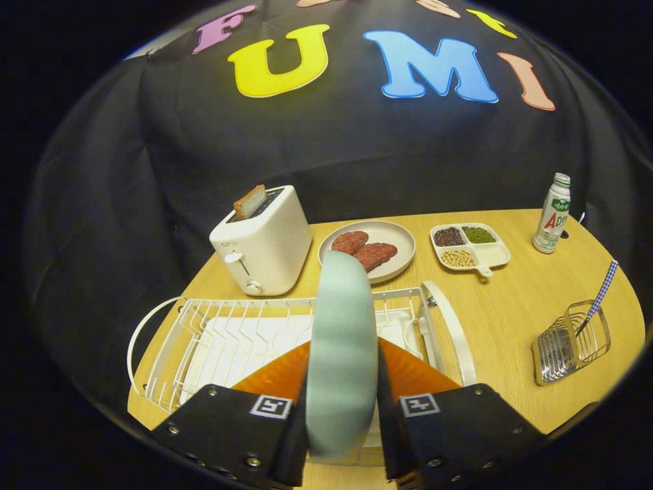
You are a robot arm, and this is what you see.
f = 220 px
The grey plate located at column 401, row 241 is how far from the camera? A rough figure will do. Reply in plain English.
About 45 centimeters.
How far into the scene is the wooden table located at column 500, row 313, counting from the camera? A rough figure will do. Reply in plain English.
Roughly 25 centimeters.
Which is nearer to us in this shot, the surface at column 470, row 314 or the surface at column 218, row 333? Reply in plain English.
The surface at column 470, row 314, by the look of it.
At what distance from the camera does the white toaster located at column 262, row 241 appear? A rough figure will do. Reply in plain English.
34 centimeters, roughly.
